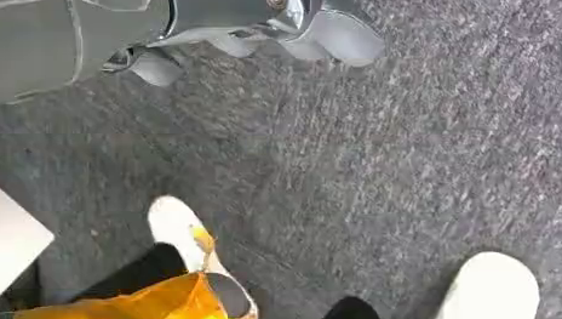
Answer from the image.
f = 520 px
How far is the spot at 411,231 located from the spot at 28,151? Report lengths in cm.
86.1 cm

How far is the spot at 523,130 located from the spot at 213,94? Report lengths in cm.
42.9 cm

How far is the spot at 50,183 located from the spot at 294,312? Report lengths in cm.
63.3 cm

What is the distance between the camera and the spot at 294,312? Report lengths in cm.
83.7 cm

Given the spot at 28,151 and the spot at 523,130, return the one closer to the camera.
the spot at 523,130

